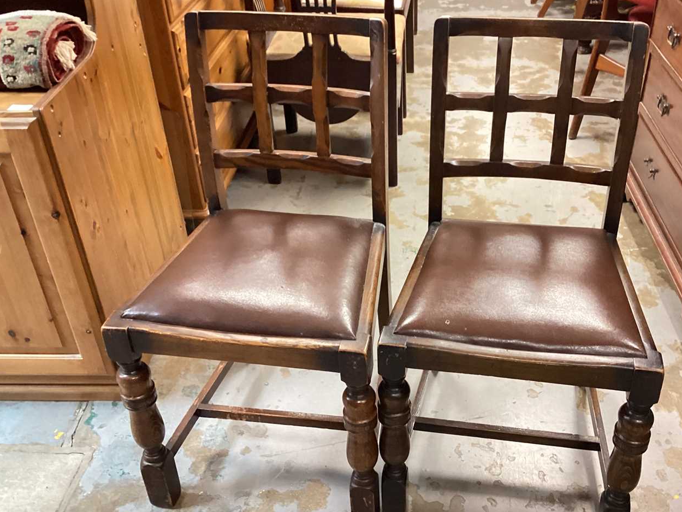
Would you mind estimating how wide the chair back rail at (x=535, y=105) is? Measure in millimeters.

357 millimeters

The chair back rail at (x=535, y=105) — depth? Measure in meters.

1.695 meters

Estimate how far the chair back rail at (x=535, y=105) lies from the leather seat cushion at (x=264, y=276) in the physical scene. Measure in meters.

0.549 meters

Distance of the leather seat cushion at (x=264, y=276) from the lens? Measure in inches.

62.8 inches

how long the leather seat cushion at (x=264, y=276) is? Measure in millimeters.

398 millimeters

